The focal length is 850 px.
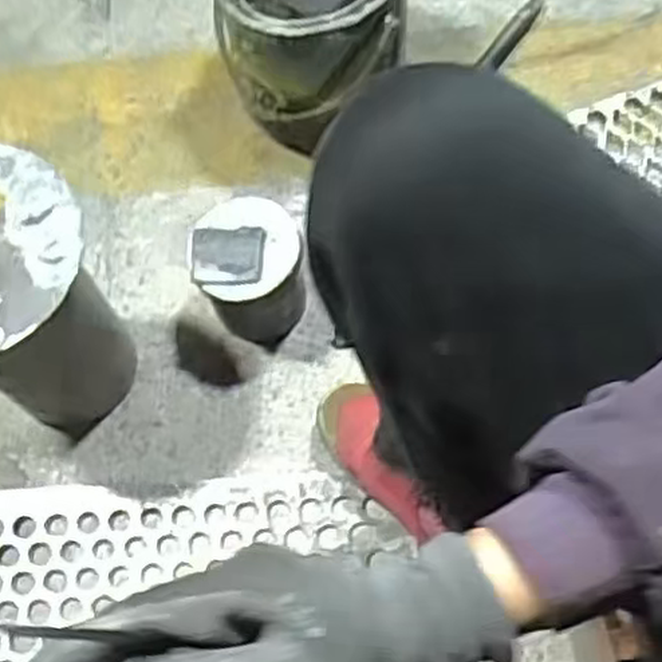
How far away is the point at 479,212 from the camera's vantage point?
342mm

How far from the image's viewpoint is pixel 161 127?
829 mm

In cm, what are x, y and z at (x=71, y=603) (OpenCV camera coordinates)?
(-20.8, 22.1, 66.2)

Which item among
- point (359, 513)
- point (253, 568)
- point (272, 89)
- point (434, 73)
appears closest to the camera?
point (253, 568)

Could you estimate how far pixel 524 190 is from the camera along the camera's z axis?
34.8 cm

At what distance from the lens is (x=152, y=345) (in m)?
0.75

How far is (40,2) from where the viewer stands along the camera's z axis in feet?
2.91

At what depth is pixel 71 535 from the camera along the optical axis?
0.68m

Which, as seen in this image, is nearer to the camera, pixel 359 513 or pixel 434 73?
pixel 434 73

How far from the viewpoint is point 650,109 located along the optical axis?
0.80 m

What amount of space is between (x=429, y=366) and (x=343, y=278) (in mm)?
54

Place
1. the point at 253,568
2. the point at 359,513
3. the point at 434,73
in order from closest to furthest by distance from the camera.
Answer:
1. the point at 253,568
2. the point at 434,73
3. the point at 359,513

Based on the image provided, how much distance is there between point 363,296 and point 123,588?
1.406 ft

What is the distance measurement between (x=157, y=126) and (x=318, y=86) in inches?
6.83

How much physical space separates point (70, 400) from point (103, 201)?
0.22m

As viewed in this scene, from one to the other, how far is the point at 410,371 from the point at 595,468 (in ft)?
0.31

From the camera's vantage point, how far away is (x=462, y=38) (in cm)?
84.3

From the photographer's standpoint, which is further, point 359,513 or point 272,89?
point 272,89

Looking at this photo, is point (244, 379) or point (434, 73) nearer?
point (434, 73)

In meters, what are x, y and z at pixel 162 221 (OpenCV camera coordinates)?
(-0.150, -0.093, 0.789)

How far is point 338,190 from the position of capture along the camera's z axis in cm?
34.1

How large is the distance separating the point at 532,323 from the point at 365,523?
371mm

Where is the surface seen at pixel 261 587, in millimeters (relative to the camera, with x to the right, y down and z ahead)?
(-24, 89, 284)
